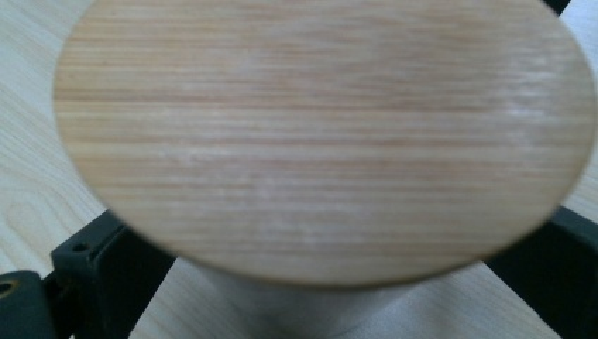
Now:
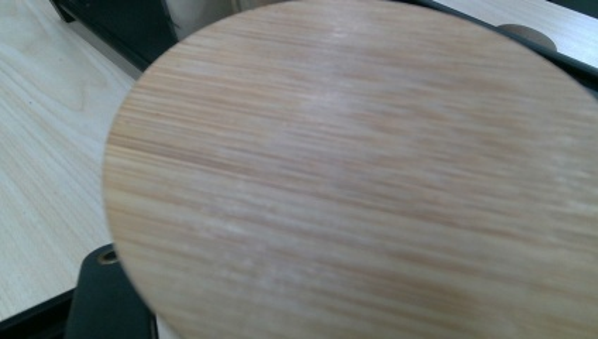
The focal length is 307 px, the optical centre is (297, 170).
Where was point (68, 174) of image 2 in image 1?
out of view
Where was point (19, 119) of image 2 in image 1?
out of view
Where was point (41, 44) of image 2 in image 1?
out of view
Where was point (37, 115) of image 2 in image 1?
out of view
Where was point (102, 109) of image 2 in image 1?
out of view
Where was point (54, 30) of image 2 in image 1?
out of view
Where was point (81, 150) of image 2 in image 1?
out of view
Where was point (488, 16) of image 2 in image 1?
out of view
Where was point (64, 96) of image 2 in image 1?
out of view
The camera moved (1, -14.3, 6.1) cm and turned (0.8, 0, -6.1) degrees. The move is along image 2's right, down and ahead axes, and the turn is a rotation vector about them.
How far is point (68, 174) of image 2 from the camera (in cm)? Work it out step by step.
Same point in image 1: out of view, so can't triangulate
Depth ≈ 16.0 cm
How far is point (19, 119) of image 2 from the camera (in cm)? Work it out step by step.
Same point in image 1: out of view, so can't triangulate
Depth ≈ 17.9 cm
